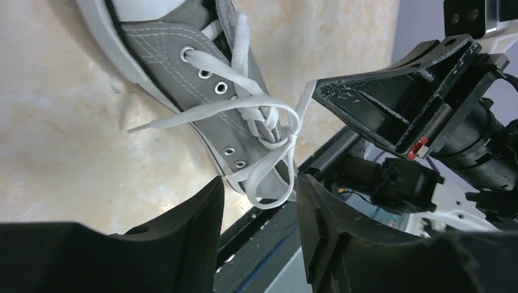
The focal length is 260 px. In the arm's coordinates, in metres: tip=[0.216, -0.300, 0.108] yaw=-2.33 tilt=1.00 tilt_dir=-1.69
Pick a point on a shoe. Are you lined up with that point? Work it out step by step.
Shoe: pixel (173, 42)
Spot straight below the gripper: (168, 145)
Error right in the image ≈ -0.017 m
Error up in the image ≈ 0.073 m
Image right, in the arm's axes = (cos(yaw), sin(yaw)) = (cos(-2.33), sin(-2.33)) = (-0.688, -0.725)
Image up, in the arm's axes = (-sin(yaw), cos(yaw)) = (0.725, -0.688)
Move = error right * image right + error up * image up = -0.017 * (-0.688, -0.725) + 0.073 * (0.725, -0.688) = (0.065, -0.038) m
Goal = tip + move = (0.216, -0.300) + (0.065, -0.038) = (0.281, -0.338) m
Length of the move = sqrt(0.065^2 + (-0.038)^2) = 0.075 m
Lined up (within 0.02 m)? 0.075 >= 0.02, so no
